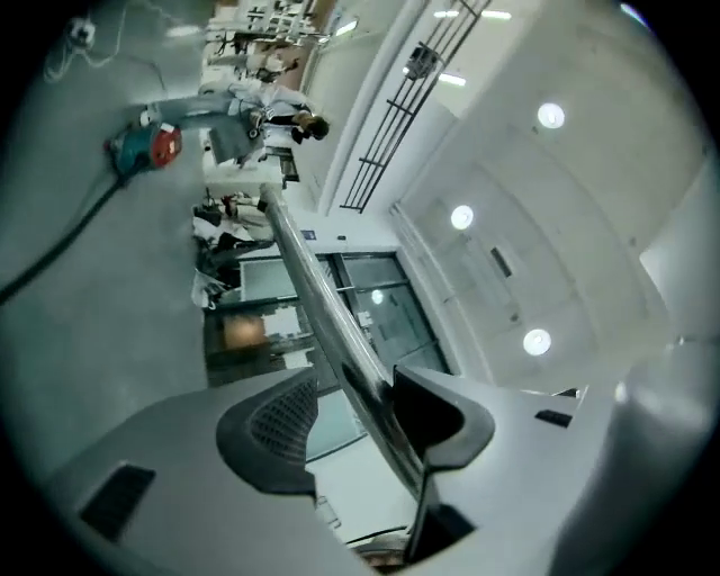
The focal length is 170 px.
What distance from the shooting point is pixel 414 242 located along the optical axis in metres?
4.684

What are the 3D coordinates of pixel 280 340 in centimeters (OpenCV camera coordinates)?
(-131.2, 91.6, 268.8)

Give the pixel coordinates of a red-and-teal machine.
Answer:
[145, 145]

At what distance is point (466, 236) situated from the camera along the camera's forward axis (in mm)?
3845

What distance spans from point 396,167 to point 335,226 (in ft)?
7.204

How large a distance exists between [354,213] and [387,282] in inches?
87.35

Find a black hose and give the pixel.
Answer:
(56, 253)

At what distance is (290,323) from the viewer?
9.517ft

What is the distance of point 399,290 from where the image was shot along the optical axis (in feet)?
14.618

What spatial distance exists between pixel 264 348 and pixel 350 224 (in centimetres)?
349.8

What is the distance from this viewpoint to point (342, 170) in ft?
10.517

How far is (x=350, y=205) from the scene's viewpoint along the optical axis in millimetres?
4464

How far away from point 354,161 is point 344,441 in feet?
17.179

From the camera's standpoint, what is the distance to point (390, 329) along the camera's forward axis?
3.755m

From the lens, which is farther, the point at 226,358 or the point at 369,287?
the point at 369,287

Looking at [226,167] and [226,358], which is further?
[226,167]

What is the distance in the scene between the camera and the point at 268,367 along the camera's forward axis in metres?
2.401

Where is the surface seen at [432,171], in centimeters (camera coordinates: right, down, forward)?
(214.0, -330.6, 412.2)
